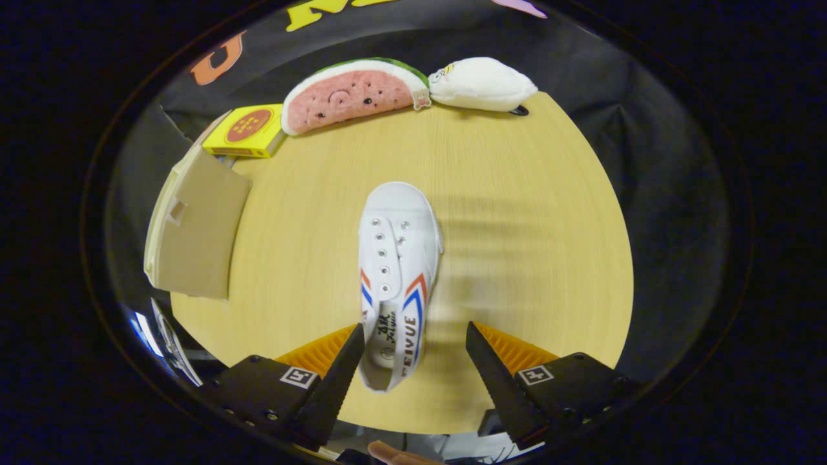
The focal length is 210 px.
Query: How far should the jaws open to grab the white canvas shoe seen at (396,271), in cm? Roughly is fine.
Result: My estimate is 7 centimeters.
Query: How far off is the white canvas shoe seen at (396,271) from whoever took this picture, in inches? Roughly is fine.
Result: The camera is 7 inches from the white canvas shoe seen at (396,271).
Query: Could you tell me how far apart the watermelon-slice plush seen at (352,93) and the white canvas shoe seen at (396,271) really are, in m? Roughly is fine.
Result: Just about 0.34 meters.
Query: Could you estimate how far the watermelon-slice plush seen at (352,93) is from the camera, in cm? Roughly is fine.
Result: Somewhere near 26 centimeters.
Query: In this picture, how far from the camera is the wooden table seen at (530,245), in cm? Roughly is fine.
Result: It's roughly 22 centimeters from the lens.
